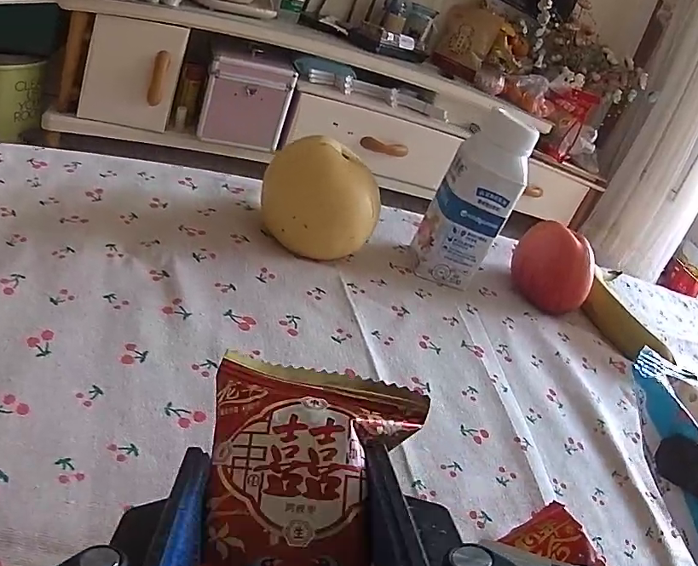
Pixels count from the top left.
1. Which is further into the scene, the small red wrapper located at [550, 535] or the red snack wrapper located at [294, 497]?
It's the small red wrapper.
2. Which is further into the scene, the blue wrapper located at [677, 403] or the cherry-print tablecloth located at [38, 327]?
It's the cherry-print tablecloth.
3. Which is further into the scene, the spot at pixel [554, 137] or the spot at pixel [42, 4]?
It's the spot at pixel [554, 137].
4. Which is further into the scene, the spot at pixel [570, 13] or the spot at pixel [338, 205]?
It's the spot at pixel [570, 13].
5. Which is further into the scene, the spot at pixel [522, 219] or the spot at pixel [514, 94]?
It's the spot at pixel [522, 219].
